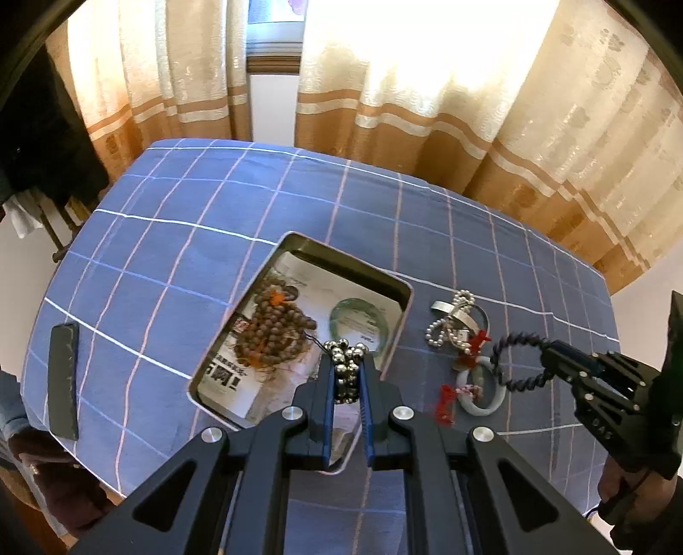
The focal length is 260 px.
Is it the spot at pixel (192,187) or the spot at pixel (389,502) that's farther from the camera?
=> It would be the spot at pixel (192,187).
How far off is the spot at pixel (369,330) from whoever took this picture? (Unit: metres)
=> It's 0.285m away.
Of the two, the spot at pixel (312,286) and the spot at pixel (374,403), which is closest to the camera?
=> The spot at pixel (374,403), it seems.
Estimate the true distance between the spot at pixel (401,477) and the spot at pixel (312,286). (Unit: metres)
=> I get 0.233m.
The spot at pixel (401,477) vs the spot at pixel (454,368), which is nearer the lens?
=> That would be the spot at pixel (401,477).
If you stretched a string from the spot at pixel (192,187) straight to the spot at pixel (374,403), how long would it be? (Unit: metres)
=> The distance is about 0.412m.
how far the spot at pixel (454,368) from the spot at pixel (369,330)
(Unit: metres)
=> Approximately 0.111m.
